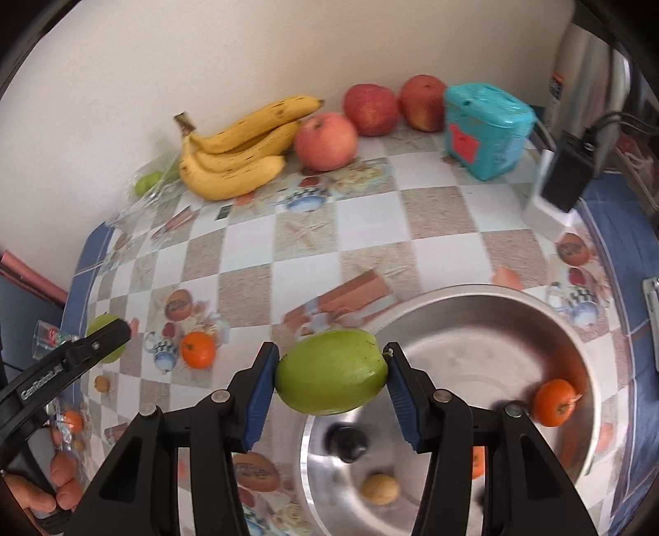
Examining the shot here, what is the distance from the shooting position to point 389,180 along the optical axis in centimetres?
24.9

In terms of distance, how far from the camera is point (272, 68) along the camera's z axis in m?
0.263

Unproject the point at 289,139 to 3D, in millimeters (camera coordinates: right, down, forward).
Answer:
(-50, -186, 286)

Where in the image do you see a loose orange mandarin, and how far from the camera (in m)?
[199, 349], 0.204 m

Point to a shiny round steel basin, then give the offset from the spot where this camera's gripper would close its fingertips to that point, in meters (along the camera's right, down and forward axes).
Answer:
(494,330), offset (0.126, -0.001, 0.031)

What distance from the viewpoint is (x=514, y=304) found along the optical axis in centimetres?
14.4

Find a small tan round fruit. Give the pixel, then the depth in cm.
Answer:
(380,489), 12.8 cm

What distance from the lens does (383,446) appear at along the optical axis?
0.157 metres

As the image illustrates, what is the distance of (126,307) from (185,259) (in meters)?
0.144

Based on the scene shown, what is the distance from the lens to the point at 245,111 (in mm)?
322

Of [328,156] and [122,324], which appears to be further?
[328,156]

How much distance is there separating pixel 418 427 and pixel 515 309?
0.450 ft

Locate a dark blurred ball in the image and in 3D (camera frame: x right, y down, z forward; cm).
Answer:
(348, 443), at (1.4, 11.0, 14.9)

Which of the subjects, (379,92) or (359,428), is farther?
(379,92)

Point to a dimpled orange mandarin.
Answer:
(554,402)

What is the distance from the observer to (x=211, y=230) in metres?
0.292

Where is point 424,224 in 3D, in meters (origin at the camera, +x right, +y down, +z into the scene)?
(0.089, -0.054, 0.218)

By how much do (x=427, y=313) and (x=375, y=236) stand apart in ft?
0.304

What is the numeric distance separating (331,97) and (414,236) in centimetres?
26.8

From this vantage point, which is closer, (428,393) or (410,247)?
(428,393)

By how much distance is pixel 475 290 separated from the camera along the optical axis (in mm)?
153

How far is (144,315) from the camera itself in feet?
0.916
